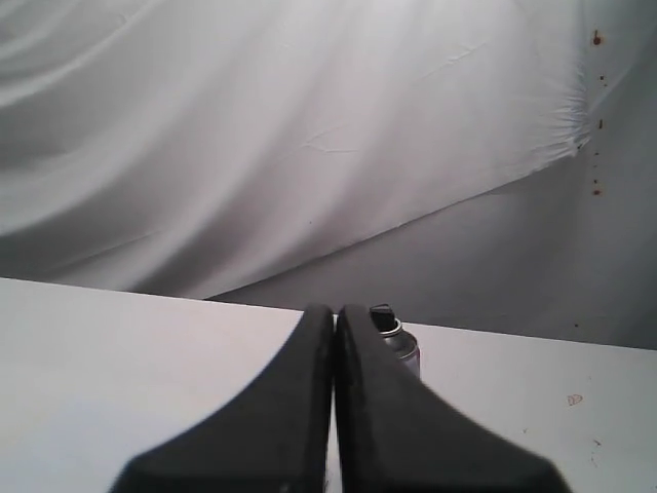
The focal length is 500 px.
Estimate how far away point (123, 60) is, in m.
1.096
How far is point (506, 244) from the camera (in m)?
0.949
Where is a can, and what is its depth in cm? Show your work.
Position in the image: (406, 348)
Endpoints: (372, 306), (419, 363)
Apparent size = √((419 - 372)² + (363 - 306)²) = 74 px
Real size ≈ 6.0 cm
Distance = focal length · real size / apparent size = 500 · 6.0 / 74 = 40.5 cm
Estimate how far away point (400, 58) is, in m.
0.903
